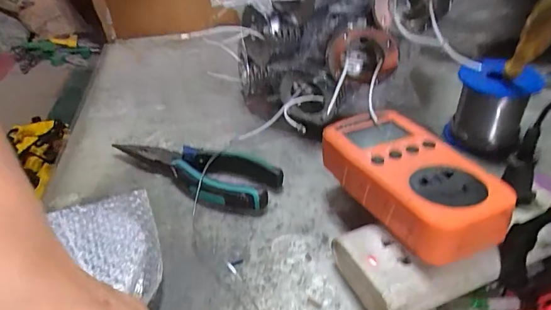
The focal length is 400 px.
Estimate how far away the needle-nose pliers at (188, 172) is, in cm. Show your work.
Edge pixels: (112, 146), (283, 174)
True size across the view ~ 14.5 cm
Size in pixels = sqrt((283 - 112)**2 + (174 - 146)**2) = 173 px
Depth = focal length * true size / size in pixels = 400 * 14.5 / 173 = 33.5 cm
